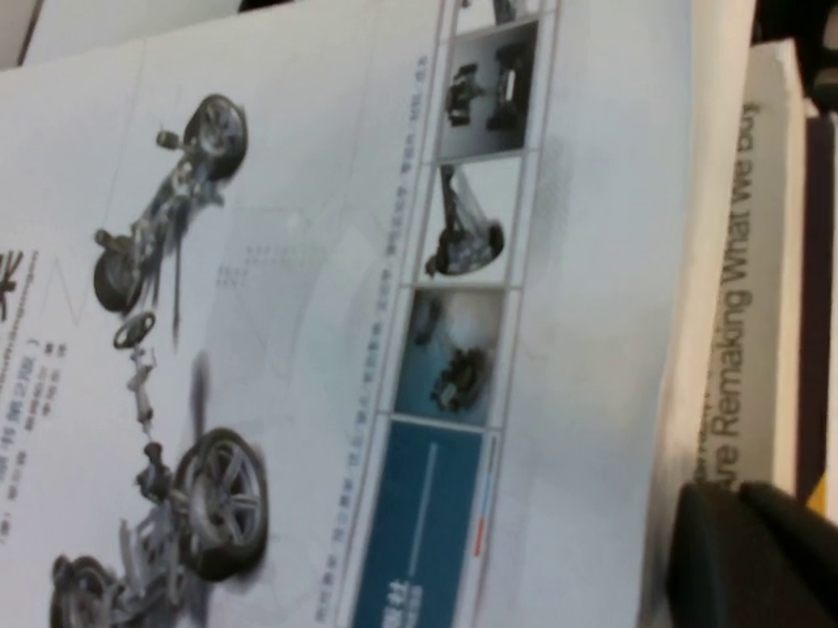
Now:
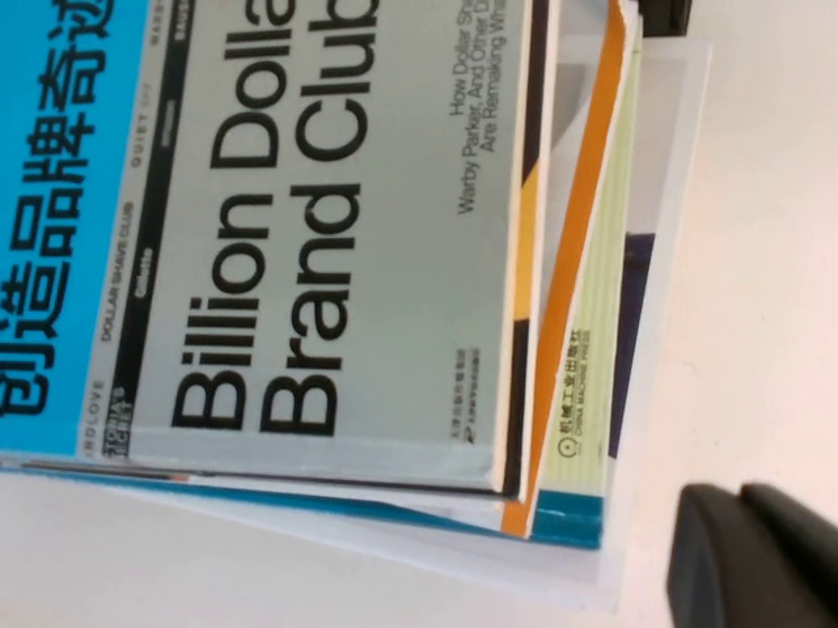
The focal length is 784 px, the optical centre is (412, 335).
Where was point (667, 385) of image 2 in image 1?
out of view
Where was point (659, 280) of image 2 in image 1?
out of view
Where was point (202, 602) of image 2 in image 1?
out of view
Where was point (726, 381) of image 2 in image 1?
out of view
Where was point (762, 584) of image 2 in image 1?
on the gripper
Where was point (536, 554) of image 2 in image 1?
out of view
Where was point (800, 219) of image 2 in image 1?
out of view
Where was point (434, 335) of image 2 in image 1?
out of view
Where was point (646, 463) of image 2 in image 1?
out of view
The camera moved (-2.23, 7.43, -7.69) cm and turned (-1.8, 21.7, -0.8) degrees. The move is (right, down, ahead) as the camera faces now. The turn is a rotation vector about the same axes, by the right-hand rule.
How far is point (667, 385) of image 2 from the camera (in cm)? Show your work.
In image 1: out of view, so can't triangulate
Estimated depth ≈ 31.9 cm
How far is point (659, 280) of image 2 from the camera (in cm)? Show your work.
In image 1: out of view, so can't triangulate
Estimated depth ≈ 28.8 cm
